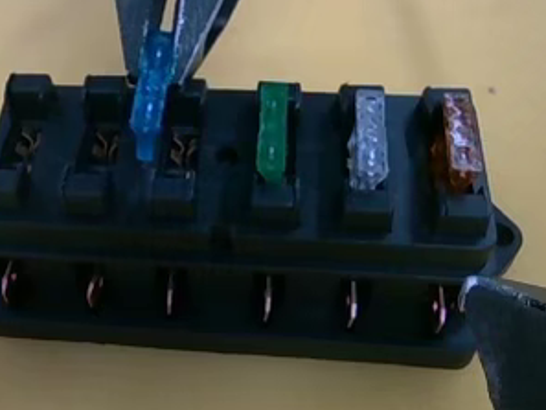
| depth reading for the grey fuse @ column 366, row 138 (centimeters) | 12 |
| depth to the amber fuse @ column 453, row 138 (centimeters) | 12 |
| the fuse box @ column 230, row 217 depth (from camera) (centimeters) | 12 |
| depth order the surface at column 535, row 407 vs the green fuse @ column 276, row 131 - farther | green fuse @ column 276, row 131 |
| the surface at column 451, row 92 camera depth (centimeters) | 13 |
